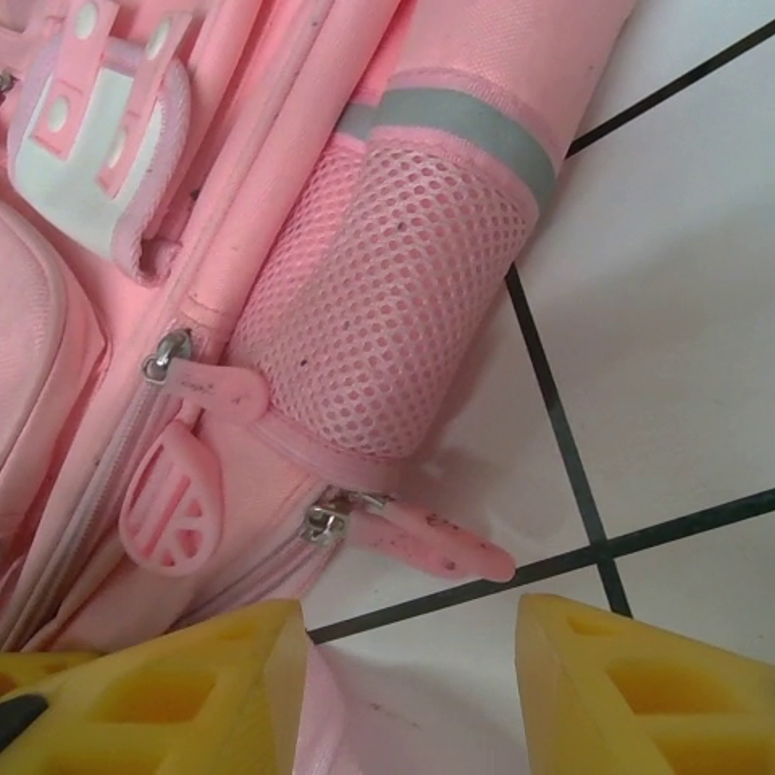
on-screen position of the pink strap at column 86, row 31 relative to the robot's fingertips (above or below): above
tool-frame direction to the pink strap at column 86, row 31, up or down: up
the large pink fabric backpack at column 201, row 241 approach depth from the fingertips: 9.9cm
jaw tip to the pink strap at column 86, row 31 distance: 23.7cm
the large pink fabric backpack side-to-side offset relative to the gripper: 5.4cm to the left
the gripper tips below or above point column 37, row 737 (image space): above
